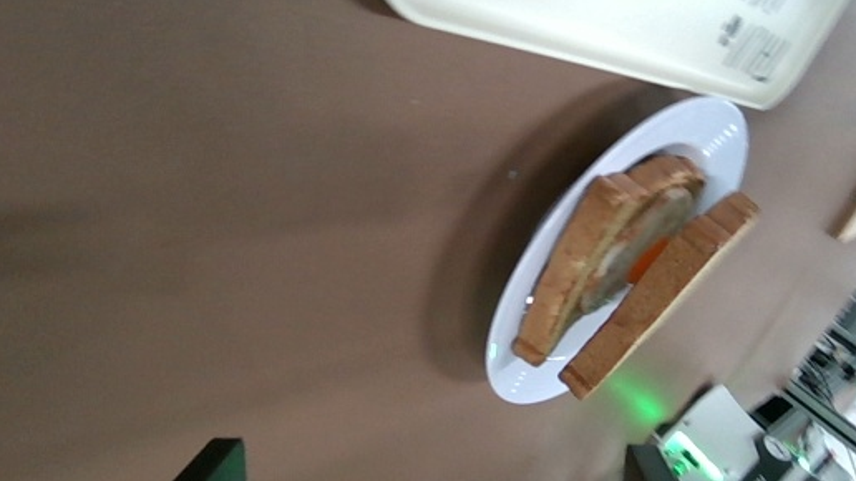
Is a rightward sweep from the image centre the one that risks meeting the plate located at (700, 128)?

yes

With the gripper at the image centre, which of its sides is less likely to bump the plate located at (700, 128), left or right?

left

